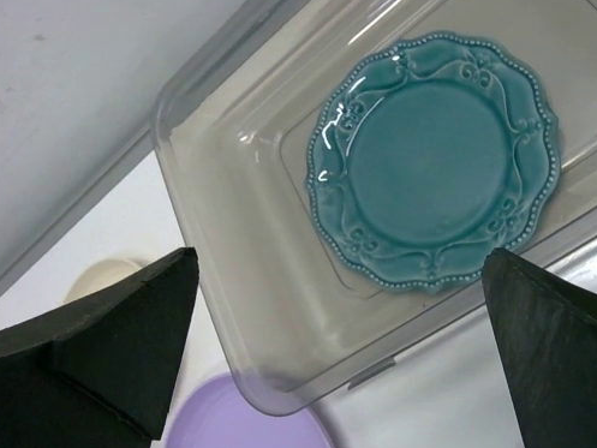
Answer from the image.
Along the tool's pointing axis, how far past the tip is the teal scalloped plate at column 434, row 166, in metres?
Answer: approximately 0.178 metres
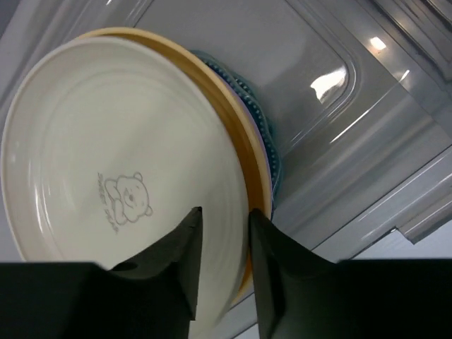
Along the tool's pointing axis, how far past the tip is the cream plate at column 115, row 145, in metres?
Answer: approximately 0.051 metres
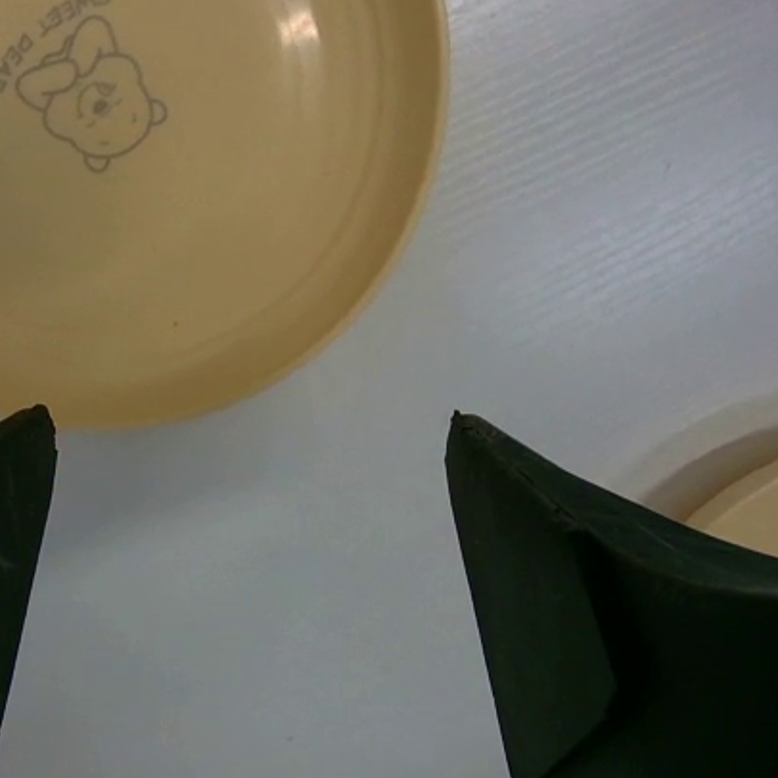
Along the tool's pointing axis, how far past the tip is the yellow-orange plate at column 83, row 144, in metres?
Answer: approximately 0.106 metres
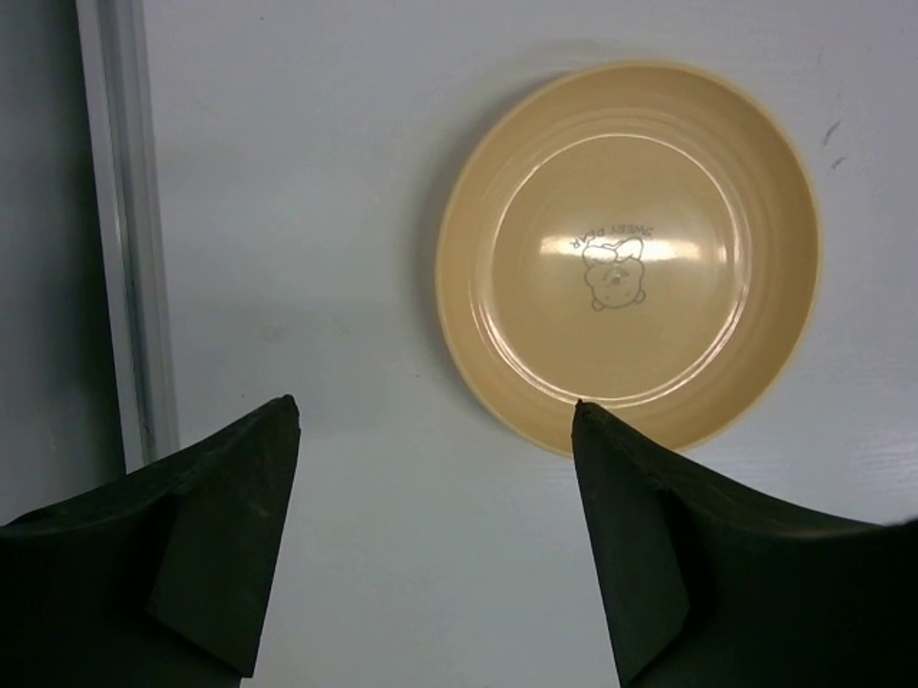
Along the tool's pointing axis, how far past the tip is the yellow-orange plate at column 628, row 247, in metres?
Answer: approximately 0.146 metres
